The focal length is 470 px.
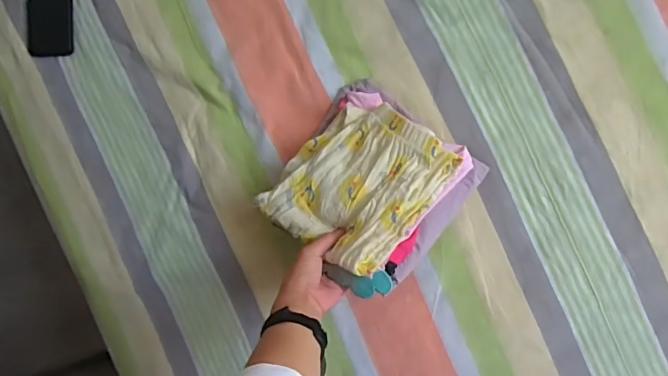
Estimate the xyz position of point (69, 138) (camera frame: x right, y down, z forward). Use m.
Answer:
(-0.446, -0.079, 0.892)

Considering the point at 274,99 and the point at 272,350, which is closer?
the point at 272,350

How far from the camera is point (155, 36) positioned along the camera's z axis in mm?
838

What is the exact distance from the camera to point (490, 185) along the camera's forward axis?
66.6 centimetres

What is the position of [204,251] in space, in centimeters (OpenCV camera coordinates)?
(-20.7, 10.6, 80.1)

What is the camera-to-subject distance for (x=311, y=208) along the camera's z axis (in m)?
0.66

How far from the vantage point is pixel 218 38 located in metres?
0.81

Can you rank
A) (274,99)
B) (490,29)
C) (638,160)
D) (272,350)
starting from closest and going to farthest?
(272,350), (638,160), (490,29), (274,99)

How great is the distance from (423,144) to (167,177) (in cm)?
44.5

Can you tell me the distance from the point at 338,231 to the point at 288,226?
67 mm

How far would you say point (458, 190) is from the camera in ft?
2.10

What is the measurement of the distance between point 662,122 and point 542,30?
209 mm

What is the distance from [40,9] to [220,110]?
38.0cm

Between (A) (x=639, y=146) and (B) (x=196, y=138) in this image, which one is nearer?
(A) (x=639, y=146)

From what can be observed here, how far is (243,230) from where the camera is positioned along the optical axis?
0.79 m

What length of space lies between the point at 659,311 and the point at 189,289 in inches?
28.17

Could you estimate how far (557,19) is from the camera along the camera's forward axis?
0.65 m

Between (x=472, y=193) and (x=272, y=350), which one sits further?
(x=472, y=193)

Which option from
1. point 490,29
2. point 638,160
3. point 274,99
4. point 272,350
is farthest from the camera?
point 274,99

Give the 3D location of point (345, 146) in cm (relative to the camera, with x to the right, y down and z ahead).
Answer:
(1.9, -5.5, 67.0)

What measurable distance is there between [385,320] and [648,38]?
0.55 meters

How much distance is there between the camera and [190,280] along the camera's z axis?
804 millimetres

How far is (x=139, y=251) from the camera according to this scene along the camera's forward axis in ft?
2.76
